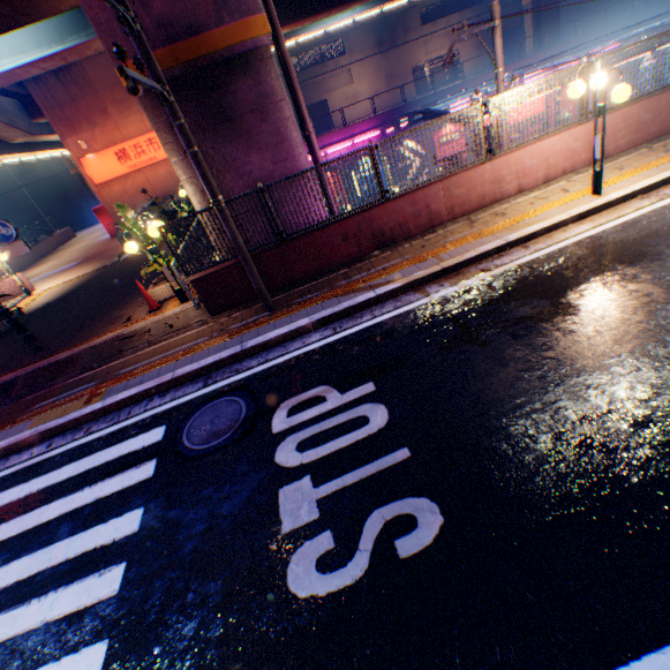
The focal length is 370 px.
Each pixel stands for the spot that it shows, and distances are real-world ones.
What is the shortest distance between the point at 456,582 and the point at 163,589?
2921 mm

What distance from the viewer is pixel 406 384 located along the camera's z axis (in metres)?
5.10

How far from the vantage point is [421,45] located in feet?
144

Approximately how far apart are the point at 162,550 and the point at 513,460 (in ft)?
13.0

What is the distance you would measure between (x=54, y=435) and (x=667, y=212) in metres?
11.9

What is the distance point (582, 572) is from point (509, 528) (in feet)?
1.88

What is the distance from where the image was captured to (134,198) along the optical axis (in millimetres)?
23711

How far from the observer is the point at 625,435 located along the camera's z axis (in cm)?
354

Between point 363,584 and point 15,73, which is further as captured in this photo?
point 15,73

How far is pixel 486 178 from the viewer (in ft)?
27.6

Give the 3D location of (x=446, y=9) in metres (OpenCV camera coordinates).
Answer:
(13.45, -39.02, 43.36)

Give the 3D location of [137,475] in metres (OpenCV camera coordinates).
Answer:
(-2.83, 2.02, 5.40)

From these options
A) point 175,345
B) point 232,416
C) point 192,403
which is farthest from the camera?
point 175,345

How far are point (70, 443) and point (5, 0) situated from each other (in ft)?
37.8

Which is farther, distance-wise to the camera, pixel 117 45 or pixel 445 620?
pixel 117 45

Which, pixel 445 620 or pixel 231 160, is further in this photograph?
pixel 231 160

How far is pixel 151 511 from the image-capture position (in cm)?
476

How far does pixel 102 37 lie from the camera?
23.8ft

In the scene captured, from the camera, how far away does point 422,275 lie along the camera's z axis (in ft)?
23.3

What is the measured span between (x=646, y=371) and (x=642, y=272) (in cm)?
222

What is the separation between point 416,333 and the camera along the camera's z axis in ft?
19.6

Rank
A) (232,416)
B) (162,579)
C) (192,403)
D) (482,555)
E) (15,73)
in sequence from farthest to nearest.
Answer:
1. (15,73)
2. (192,403)
3. (232,416)
4. (162,579)
5. (482,555)

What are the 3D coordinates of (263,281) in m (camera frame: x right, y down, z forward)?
(-1.63, -1.22, 8.49)
